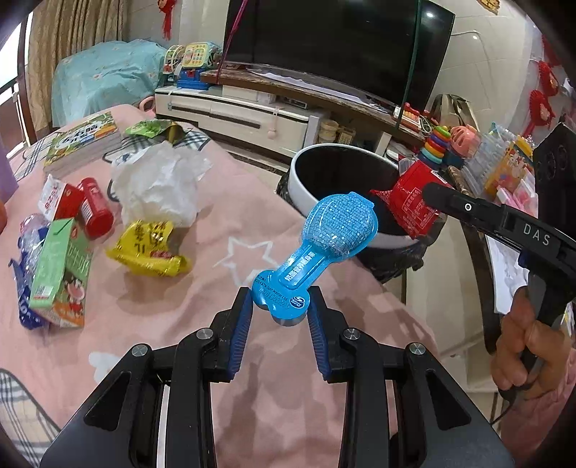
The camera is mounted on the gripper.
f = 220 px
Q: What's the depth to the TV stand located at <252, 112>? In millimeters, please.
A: The camera is 1040mm from the TV stand located at <252, 112>.
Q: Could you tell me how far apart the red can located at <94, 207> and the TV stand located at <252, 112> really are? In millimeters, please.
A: Best guess: 1073mm.
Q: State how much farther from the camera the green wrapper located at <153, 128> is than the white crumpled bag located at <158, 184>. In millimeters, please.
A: Around 135mm, I think.
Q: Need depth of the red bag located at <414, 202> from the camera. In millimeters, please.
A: Approximately 163mm.
